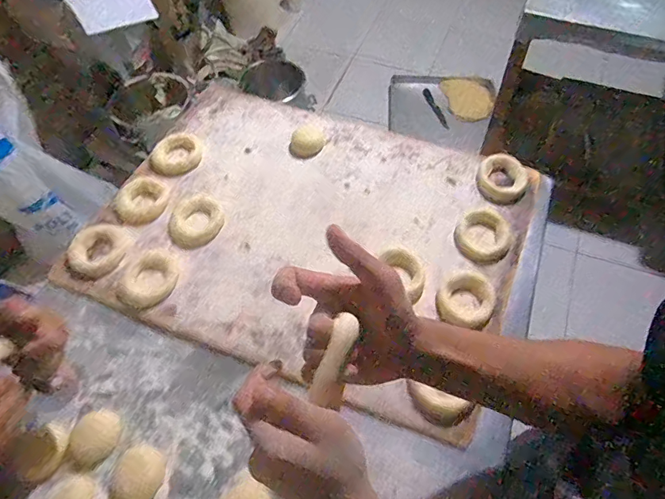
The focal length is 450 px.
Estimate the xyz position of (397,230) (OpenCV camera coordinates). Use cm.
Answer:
(9.6, -2.8, 65.1)

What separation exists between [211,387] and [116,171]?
1463 millimetres

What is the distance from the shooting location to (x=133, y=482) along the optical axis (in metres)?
0.521

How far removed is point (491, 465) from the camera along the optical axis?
0.479m

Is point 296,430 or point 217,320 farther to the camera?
point 217,320

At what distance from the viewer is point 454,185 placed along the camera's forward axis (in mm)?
692

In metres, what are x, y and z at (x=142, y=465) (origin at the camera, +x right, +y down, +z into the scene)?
(-0.214, 0.245, 0.530)

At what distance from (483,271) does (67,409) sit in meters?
0.547

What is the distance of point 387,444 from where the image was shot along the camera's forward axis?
51.4 cm

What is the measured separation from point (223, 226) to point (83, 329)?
22.7cm

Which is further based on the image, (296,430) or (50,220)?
(50,220)

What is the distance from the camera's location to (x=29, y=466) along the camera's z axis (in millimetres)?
533

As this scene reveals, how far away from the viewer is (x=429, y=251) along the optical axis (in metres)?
0.622

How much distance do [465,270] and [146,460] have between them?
1.485ft

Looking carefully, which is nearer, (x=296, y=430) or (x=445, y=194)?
(x=296, y=430)

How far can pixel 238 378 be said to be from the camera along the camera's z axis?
22.53 inches

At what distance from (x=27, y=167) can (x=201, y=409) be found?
53.11 inches

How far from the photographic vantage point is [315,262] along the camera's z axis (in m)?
0.648

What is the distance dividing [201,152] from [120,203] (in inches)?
5.90

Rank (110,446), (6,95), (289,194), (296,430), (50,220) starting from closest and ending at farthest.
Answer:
(296,430) → (110,446) → (289,194) → (6,95) → (50,220)

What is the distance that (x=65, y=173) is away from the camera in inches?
64.40

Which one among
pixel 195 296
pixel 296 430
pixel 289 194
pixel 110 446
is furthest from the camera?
pixel 289 194

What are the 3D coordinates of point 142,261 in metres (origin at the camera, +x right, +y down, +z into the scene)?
(-0.265, 0.017, 0.656)
